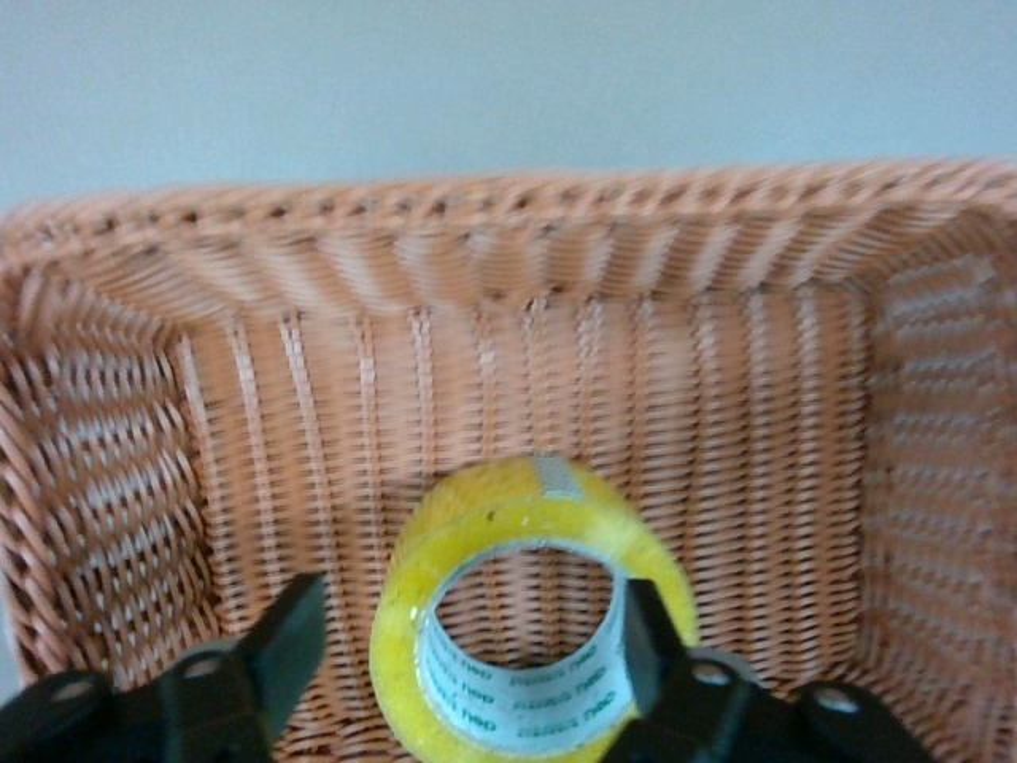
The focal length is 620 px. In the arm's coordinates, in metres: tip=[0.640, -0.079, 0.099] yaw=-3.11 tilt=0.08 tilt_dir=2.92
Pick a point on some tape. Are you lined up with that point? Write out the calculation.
Tape: at (477, 531)
Spot straight below the gripper: (473, 563)
Gap right in the picture ≈ 0.001 m
Gap up in the picture ≈ 0.011 m
Picture right, in the arm's axes = (cos(yaw), sin(yaw)) = (cos(-3.11), sin(-3.11)) = (-1.000, -0.032)
Picture up, in the arm's axes = (-sin(yaw), cos(yaw)) = (0.032, -1.000)
Move = gap right × picture right + gap up × picture up = 0.001 × (-1.000, -0.032) + 0.011 × (0.032, -1.000) = (-0.001, -0.011) m
Goal = tip + move = (0.640, -0.079) + (-0.001, -0.011) = (0.639, -0.090) m
Length of the move = √((-0.001)² + (-0.011)²) = 0.011 m
Lined up (within 0.02 m)? 0.011 < 0.02, so yes
